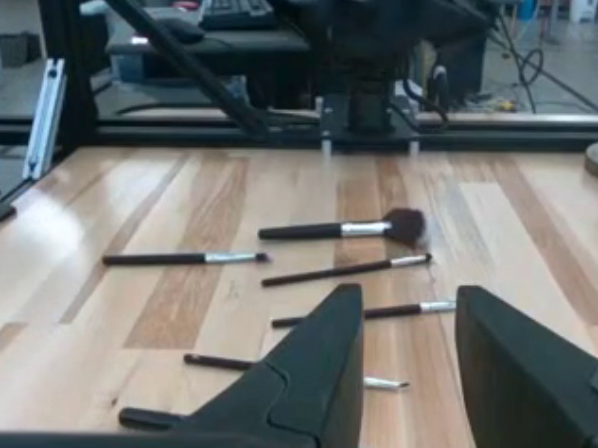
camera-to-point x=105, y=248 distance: 52.2 cm
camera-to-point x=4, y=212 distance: 58.0 cm
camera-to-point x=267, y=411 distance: 6.4 cm
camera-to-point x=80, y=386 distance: 37.0 cm
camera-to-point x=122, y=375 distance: 37.7 cm
